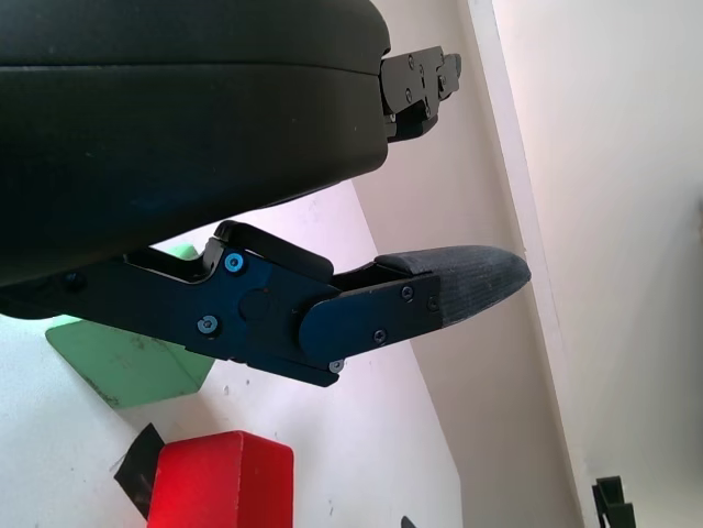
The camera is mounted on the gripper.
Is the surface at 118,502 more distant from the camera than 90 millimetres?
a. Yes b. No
a
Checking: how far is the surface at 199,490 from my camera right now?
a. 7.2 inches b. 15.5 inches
a
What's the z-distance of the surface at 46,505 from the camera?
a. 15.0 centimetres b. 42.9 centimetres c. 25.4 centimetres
a
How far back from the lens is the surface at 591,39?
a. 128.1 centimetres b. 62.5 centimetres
b
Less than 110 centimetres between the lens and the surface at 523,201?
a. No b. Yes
b
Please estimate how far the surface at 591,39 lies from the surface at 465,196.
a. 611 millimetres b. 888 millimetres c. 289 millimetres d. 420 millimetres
c
